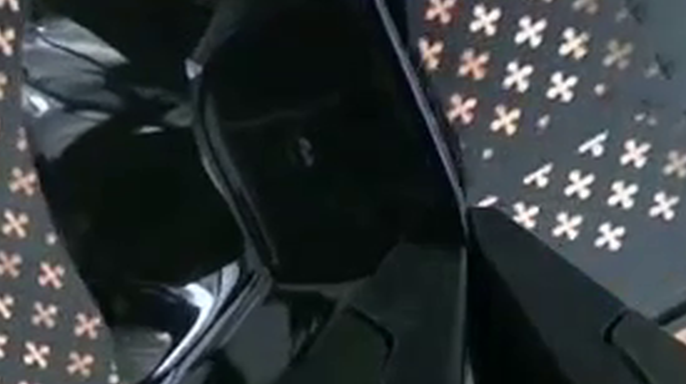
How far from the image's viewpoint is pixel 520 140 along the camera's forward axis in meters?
0.199

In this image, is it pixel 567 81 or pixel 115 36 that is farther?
pixel 567 81

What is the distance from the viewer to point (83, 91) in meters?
0.127

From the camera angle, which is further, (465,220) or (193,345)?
(193,345)

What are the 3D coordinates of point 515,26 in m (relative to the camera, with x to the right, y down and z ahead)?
(0.042, -0.040, 0.191)

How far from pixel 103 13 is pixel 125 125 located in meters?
0.018

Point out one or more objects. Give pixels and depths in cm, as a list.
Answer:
- glossy black mini plate (220, 123): 12.3 cm
- perforated black rack (579, 23): 18.9 cm

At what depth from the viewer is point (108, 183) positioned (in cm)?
13.2

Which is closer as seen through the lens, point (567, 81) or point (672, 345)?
point (672, 345)

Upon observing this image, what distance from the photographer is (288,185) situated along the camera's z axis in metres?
0.122

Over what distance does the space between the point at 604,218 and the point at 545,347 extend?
0.473 feet

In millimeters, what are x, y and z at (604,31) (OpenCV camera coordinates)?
(64, -39, 190)

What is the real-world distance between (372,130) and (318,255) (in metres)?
0.021

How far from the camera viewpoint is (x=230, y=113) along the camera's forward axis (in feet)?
0.400

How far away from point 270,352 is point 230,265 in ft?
0.048

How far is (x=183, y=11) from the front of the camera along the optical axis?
0.390ft

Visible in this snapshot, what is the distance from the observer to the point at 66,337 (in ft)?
0.721

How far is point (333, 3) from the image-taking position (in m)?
0.112
